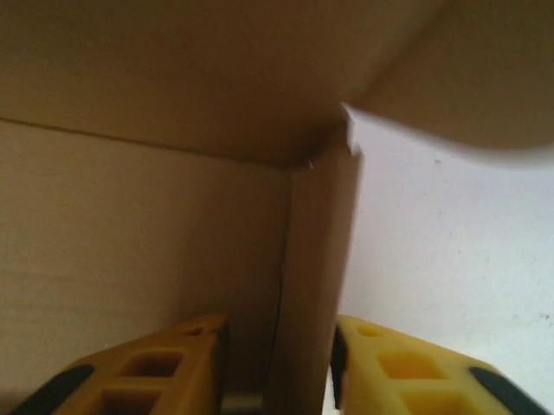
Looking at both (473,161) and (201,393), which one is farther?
(473,161)

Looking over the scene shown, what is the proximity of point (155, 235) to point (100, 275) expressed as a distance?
0.76 inches

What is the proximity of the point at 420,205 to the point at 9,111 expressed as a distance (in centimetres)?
12.7

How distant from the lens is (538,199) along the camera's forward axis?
125 mm

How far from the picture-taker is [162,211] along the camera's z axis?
0.102 meters

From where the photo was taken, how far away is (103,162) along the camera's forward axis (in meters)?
0.100

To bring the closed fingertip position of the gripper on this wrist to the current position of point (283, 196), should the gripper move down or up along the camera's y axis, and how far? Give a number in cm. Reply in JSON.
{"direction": "up", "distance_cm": 3.9}

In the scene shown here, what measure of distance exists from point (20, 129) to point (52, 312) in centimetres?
5.4

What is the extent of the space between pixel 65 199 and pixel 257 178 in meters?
0.057

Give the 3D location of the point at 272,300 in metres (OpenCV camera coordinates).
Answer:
(-0.002, 0.030, 0.108)

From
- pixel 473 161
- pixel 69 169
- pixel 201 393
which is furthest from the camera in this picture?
pixel 473 161

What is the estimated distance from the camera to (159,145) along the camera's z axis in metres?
0.102

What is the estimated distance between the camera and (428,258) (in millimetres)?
117

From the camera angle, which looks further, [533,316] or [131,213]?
[533,316]

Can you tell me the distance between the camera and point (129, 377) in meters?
0.062

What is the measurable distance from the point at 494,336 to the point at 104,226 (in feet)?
0.455

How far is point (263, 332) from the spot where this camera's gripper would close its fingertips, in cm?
1.6

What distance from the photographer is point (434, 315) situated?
0.386 feet

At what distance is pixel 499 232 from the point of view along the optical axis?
0.401 ft

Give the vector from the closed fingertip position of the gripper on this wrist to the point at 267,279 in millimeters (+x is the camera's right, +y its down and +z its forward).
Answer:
(-5, -12, 14)

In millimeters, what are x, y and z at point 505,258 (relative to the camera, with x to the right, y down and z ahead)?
(83, 19, 123)

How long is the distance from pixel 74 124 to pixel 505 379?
11.8 cm

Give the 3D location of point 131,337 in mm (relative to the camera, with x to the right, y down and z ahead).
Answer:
(-44, 39, 101)

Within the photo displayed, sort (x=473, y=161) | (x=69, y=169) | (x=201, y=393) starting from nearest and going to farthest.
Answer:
(x=201, y=393), (x=69, y=169), (x=473, y=161)

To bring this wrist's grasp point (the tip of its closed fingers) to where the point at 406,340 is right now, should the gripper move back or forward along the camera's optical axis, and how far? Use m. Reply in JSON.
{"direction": "back", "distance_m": 0.018}

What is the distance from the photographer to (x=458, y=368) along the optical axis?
6.4 cm

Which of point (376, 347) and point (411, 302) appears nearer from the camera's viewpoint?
point (376, 347)
